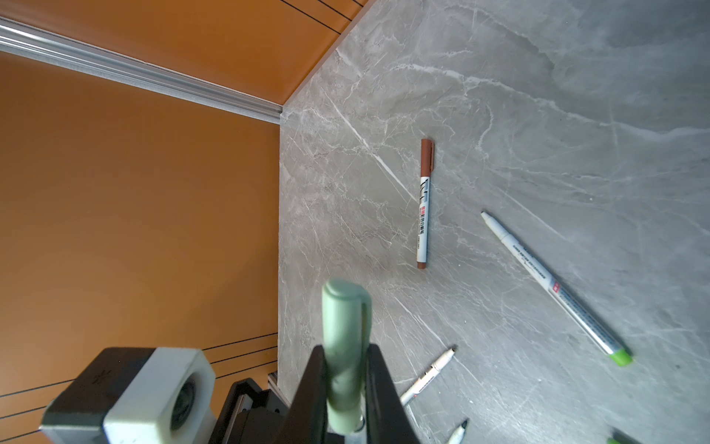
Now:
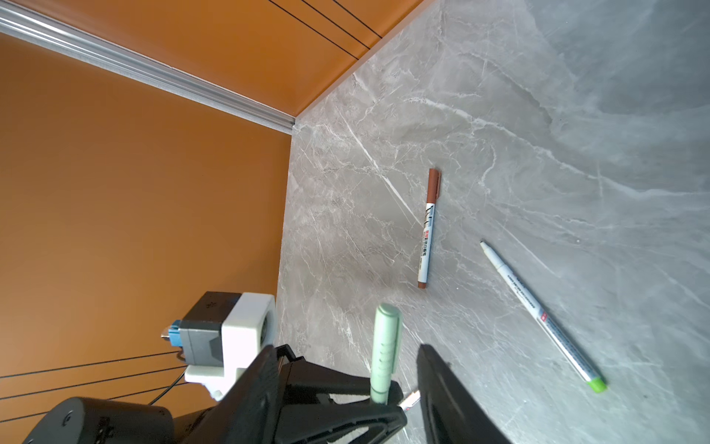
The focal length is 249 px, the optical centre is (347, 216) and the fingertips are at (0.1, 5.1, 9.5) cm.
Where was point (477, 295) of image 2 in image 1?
[481, 271]
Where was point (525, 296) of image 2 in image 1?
[534, 266]
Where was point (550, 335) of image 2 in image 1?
[564, 306]
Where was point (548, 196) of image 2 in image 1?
[555, 153]
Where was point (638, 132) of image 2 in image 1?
[657, 64]
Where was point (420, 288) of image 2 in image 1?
[420, 268]
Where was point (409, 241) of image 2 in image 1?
[406, 220]
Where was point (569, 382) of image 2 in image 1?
[588, 357]
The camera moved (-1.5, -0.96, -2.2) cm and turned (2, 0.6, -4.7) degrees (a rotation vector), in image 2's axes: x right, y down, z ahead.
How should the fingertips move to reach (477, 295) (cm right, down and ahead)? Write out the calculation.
In image 1: (481, 271)
Lens distortion: small
Corrected for the turn = (481, 271) rotated by (-2, -0.6, 4.7) degrees = (474, 291)
Shift in y = 291 - 295 = -4 px, too small to triangulate
Estimated depth ≈ 26.1 cm
Right of the camera ≈ 13.7 cm
Down from the camera ≈ 7.8 cm
Offset = (right, down, depth) - fingertips = (13.7, 7.8, 26.1) - (0.1, 5.1, 9.5) = (13.6, 2.7, 16.6) cm
Between the fingers? no
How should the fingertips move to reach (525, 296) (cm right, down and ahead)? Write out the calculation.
In image 1: (534, 266)
Lens distortion: small
Corrected for the turn = (534, 266) rotated by (-2, -0.6, 4.7) degrees = (526, 290)
Shift in y = 290 - 296 = -6 px, too small to triangulate
Estimated depth ≈ 22.0 cm
Right of the camera ≈ 15.9 cm
Down from the camera ≈ 6.6 cm
Offset = (right, down, depth) - fingertips = (15.9, 6.6, 22.0) - (0.1, 5.1, 9.5) = (15.8, 1.5, 12.5) cm
Between the fingers? no
